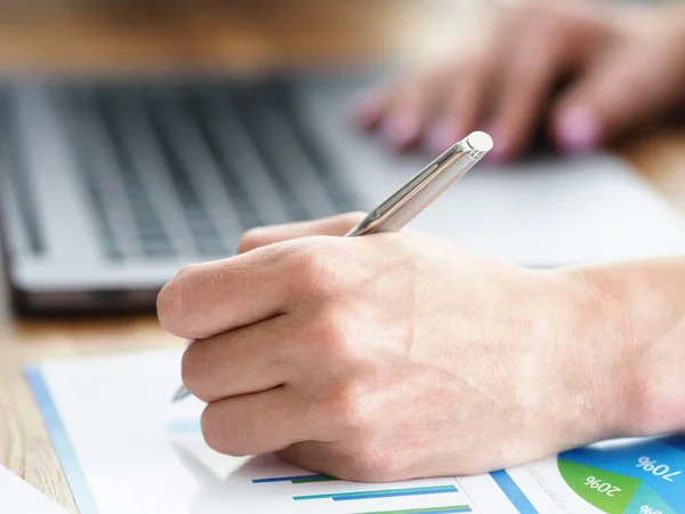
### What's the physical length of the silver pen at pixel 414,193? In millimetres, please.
115 millimetres

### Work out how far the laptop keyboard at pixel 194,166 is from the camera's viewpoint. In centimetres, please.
73.1 centimetres

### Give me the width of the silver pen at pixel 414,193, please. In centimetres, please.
0.8 centimetres

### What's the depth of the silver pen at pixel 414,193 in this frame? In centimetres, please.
49.8 centimetres

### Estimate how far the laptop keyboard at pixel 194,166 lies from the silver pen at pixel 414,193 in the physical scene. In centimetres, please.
24.8 centimetres

